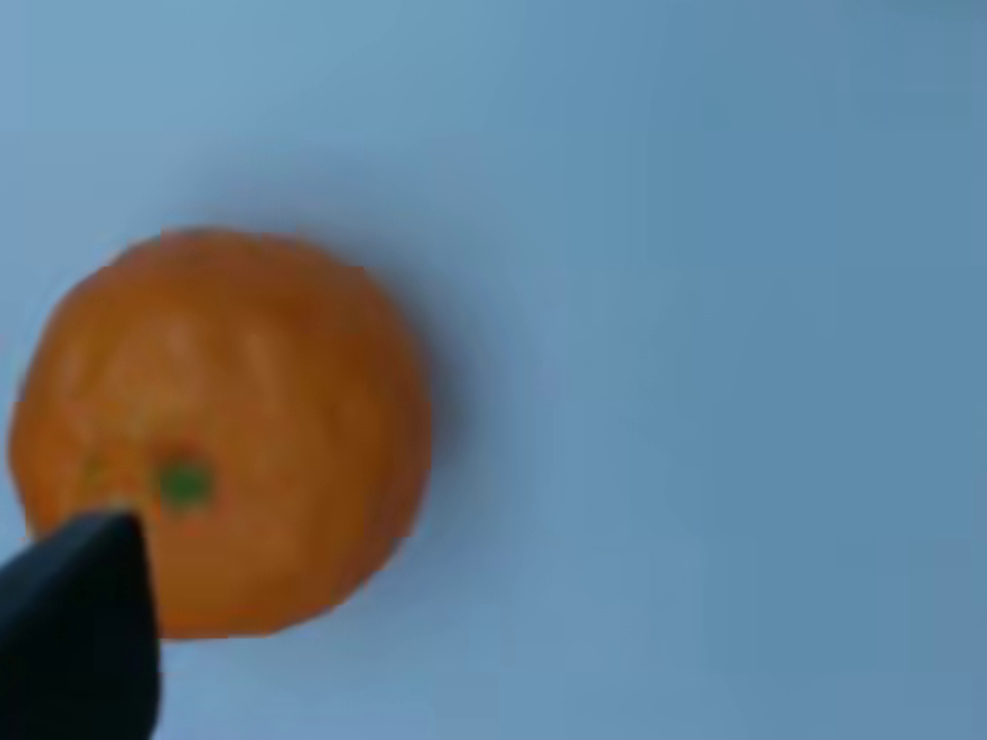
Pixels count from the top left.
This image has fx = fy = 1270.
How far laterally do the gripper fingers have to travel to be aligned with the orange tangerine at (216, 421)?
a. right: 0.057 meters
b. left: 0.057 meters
b. left: 0.057 meters

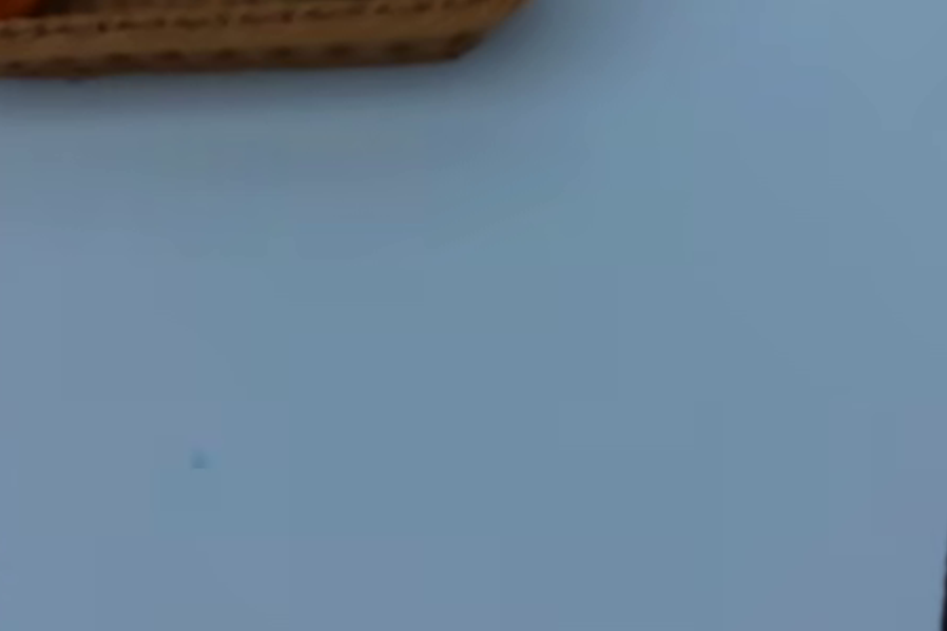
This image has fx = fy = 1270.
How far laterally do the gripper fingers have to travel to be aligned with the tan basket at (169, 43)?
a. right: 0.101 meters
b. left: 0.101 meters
b. left: 0.101 meters

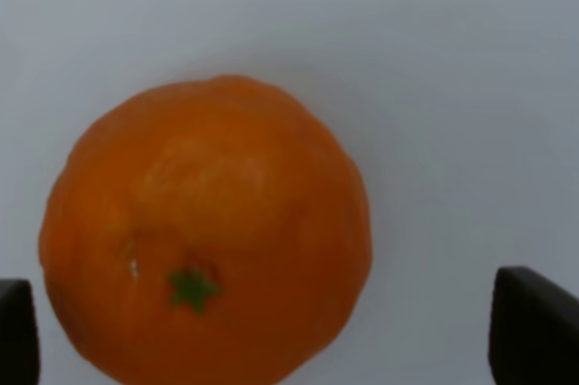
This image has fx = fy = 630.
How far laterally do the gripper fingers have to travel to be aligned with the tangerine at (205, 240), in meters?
left: 0.011 meters

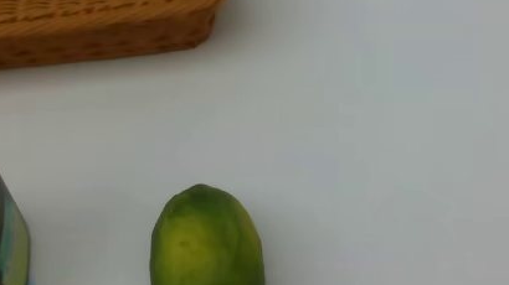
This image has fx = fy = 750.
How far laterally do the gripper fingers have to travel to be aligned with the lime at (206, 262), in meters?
left: 0.017 meters

